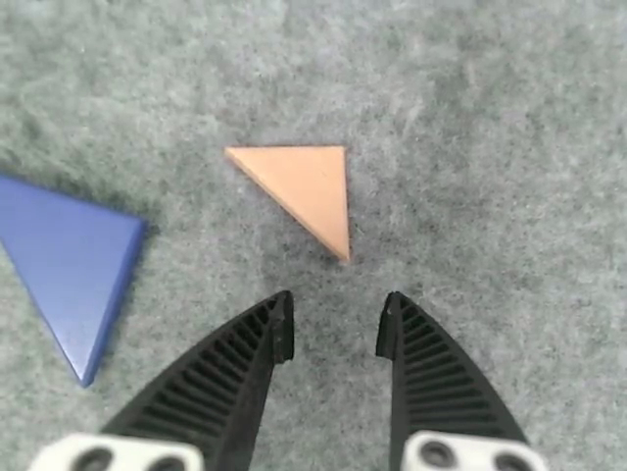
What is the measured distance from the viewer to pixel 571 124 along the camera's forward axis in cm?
15.0

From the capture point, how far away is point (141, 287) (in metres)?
0.129

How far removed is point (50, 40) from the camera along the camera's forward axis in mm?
126

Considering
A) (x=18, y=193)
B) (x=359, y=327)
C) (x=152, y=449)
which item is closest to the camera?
(x=152, y=449)

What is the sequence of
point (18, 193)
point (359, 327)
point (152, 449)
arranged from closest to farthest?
point (152, 449)
point (18, 193)
point (359, 327)

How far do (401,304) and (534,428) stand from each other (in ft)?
0.226

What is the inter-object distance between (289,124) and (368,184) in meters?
0.031

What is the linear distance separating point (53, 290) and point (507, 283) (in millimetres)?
135

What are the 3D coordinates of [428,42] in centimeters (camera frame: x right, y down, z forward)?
(3.4, -6.2, 14.2)

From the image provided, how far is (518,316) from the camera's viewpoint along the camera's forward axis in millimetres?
146

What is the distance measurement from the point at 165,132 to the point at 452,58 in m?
0.093

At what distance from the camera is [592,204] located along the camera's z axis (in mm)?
151

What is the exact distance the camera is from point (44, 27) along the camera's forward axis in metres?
0.126

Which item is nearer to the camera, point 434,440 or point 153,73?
point 434,440

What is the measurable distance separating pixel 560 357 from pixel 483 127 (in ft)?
0.265

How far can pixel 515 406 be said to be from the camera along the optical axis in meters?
0.145

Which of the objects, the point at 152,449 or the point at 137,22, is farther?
the point at 137,22

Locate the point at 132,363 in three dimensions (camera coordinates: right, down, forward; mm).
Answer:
(-55, 37, 128)

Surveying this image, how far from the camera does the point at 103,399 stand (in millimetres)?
127

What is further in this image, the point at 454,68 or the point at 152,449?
the point at 454,68

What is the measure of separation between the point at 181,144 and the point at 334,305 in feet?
0.220

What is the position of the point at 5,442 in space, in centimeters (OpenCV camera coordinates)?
(-8.9, 5.8, 12.2)

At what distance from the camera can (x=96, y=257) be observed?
0.118 m
